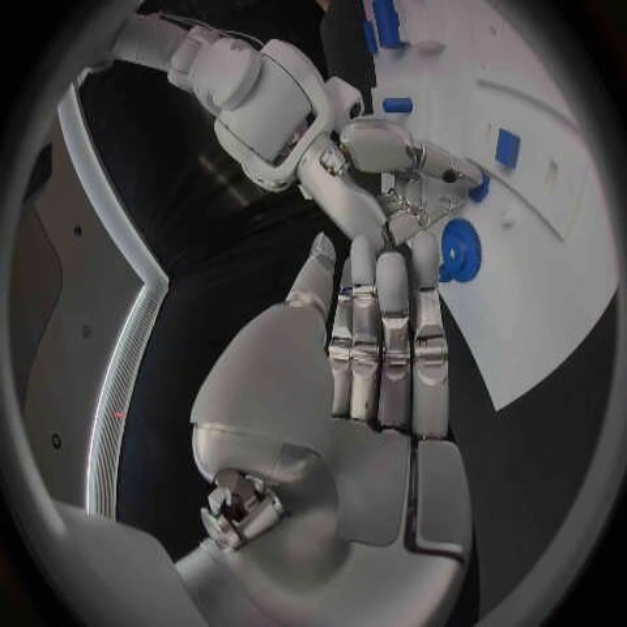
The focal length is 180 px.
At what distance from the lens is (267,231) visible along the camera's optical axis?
51.69 inches

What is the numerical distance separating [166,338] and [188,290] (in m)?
0.389

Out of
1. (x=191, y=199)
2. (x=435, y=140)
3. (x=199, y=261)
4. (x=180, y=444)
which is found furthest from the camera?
(x=199, y=261)

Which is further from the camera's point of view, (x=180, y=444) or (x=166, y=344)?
(x=166, y=344)

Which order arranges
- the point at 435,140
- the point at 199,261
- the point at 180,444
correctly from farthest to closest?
the point at 199,261, the point at 180,444, the point at 435,140

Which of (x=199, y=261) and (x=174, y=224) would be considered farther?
(x=199, y=261)

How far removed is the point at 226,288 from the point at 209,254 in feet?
1.491

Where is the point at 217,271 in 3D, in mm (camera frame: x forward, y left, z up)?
(1283, 792, 285)

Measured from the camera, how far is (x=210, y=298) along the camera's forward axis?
1134 mm

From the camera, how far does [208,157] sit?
770 millimetres

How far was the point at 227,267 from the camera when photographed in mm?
1256

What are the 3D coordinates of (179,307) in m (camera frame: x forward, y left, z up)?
(1.224, 1.140, 0.049)

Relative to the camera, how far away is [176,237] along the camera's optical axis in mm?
1142

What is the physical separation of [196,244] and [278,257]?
0.788m

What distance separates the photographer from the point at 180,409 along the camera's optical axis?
75.6 cm

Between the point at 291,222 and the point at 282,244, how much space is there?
210 mm

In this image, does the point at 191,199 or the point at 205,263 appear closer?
the point at 191,199

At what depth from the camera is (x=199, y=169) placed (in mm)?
806

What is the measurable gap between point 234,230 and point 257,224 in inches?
7.69

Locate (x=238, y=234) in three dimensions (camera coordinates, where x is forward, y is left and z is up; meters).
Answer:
(1.246, 0.600, 0.502)

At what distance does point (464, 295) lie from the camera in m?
0.183

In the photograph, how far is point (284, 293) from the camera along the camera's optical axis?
94.7cm

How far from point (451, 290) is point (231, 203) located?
1.269 meters
